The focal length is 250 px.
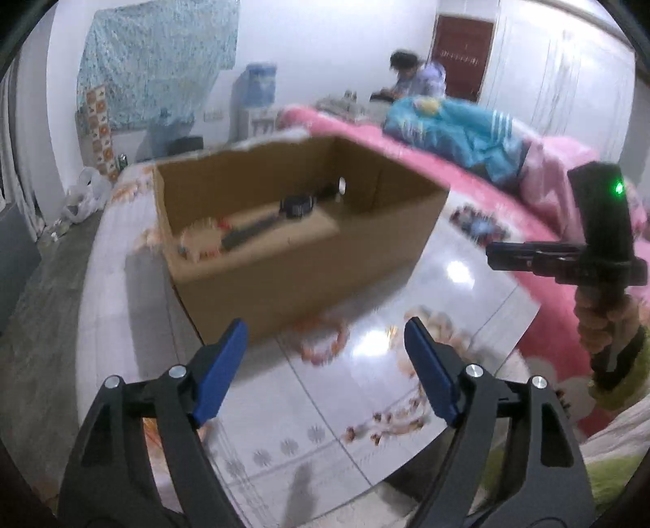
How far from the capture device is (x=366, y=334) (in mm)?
239

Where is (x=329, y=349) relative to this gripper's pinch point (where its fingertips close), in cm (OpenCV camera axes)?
(0.2, 4.8, 9.2)

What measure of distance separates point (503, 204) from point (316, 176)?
45.4cm

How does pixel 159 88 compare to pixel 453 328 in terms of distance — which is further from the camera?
pixel 159 88

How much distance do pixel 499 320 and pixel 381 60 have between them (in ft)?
8.93

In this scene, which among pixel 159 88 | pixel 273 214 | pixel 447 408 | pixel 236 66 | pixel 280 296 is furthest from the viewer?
pixel 236 66

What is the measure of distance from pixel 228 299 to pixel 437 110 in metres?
0.92

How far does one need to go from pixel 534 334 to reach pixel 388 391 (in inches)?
10.71

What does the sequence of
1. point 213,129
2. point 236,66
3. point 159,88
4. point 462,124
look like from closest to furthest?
point 462,124, point 159,88, point 236,66, point 213,129

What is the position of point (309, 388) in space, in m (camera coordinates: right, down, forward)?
(-0.015, 0.108, 0.192)

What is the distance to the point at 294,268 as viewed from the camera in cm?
17.7

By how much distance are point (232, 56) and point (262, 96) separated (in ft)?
1.51

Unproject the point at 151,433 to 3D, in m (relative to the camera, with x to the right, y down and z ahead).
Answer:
(-0.143, 0.141, 0.128)

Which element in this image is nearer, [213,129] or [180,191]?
[180,191]

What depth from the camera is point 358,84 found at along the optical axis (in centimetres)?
201.8

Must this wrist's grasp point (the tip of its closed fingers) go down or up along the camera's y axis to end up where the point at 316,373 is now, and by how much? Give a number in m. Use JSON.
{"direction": "down", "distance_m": 0.064}

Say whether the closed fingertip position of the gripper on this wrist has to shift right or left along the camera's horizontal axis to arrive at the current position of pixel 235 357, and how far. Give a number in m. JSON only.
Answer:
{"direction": "left", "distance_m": 0.038}

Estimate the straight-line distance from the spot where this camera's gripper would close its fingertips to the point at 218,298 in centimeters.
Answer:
7.1

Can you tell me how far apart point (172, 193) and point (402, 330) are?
1.059 ft

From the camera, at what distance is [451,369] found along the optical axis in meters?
0.07

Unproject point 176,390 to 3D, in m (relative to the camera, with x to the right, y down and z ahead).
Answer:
(-0.046, 0.040, 0.059)

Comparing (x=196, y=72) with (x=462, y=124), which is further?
(x=196, y=72)

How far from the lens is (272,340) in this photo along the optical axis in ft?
0.72

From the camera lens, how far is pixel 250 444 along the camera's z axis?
5.80 inches

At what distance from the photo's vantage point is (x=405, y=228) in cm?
24.7

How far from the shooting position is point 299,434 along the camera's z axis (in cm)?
16.0

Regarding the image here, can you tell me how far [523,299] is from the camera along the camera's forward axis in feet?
0.95
